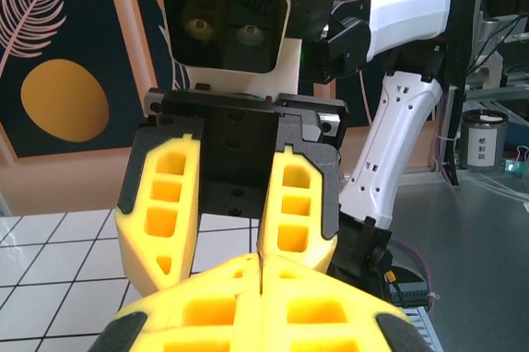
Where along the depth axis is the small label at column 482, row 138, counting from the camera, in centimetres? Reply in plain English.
The distance between the lens and the small label at column 482, row 138 is 71.3 centimetres.
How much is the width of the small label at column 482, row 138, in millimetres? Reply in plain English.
The true width of the small label at column 482, row 138 is 49 millimetres.
